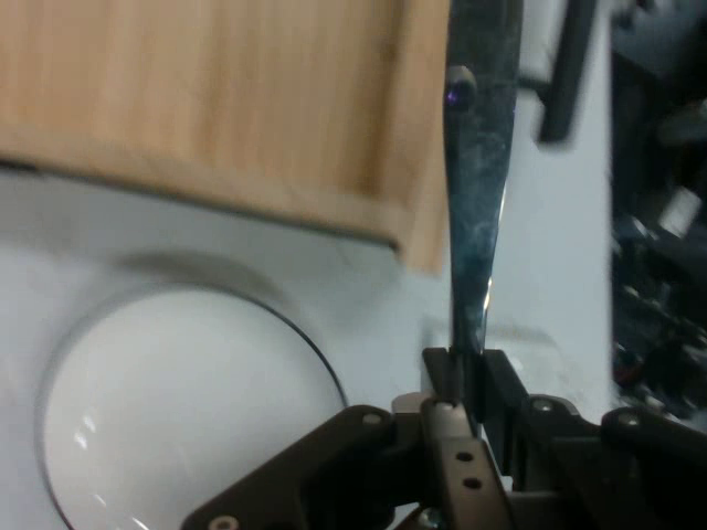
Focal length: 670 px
### Let me check the distance from point (523, 463) to the knife at (477, 221). I need it in cm. Reply in plain English.
distance from point (523, 463) to the knife at (477, 221) is roughly 5.9 cm

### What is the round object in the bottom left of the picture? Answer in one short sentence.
It is a white plate with a dark rim.

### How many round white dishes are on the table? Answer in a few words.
Just one.

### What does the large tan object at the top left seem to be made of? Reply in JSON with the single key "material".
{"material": "wood"}

